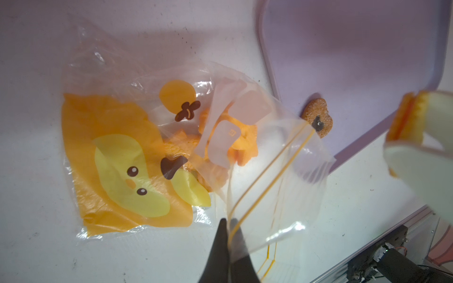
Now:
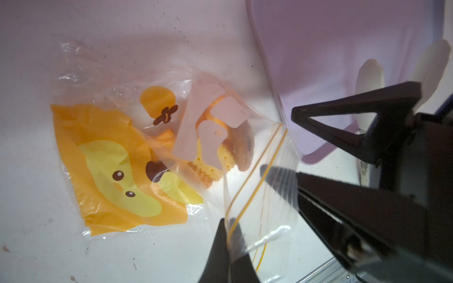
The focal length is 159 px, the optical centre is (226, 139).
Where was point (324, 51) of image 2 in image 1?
[331, 69]
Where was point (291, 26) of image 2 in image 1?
[300, 42]
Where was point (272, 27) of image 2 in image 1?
[281, 42]
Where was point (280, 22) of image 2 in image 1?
[289, 37]
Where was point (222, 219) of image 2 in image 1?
on the gripper
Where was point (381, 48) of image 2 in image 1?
[386, 68]
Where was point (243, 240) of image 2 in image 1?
on the gripper
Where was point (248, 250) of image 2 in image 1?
on the gripper
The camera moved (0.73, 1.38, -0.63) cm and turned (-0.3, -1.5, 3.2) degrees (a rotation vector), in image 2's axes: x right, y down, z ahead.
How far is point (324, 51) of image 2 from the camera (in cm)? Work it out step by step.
In image 1: (331, 69)
Lens distortion: small, but non-square pixels can throw off triangulation
Estimated depth ≈ 20.0 cm
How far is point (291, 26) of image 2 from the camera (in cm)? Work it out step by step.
In image 1: (300, 42)
Lens distortion: small, but non-square pixels can throw off triangulation
Estimated depth ≈ 17.7 cm
